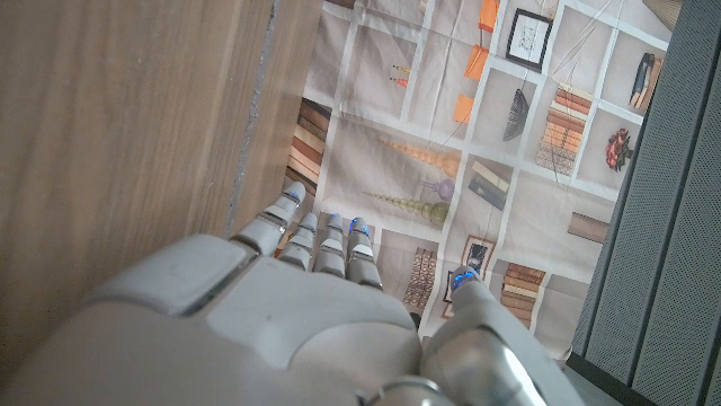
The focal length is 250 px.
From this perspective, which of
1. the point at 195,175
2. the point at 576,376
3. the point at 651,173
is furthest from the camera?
the point at 576,376

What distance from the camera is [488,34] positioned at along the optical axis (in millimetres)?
559

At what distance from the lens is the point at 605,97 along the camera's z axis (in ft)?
2.022

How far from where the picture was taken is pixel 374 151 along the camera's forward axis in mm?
561

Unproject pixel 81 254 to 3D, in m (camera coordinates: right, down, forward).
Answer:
(-0.129, 0.018, 0.115)

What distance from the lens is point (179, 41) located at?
14.5 centimetres

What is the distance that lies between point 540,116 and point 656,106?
3.673 ft

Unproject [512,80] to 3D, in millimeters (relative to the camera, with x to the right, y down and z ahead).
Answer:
(338, -279, 580)

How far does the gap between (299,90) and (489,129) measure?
431mm

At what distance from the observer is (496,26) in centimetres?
55.9

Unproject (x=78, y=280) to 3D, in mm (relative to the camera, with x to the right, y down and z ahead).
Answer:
(-132, 29, 116)

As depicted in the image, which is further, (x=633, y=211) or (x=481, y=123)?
(x=633, y=211)

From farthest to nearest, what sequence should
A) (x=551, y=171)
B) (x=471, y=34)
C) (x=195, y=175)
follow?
(x=551, y=171) → (x=471, y=34) → (x=195, y=175)

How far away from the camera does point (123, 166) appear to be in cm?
12.6

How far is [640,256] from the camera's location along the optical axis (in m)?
1.159

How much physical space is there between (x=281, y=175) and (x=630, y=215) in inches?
63.33

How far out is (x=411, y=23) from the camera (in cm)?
53.8

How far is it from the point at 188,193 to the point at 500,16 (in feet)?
2.256

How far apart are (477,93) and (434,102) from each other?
0.102 m

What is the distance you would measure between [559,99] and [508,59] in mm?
158

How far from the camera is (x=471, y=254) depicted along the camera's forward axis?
0.615m

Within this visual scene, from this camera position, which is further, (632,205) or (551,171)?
(632,205)

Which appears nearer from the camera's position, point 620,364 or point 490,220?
point 490,220
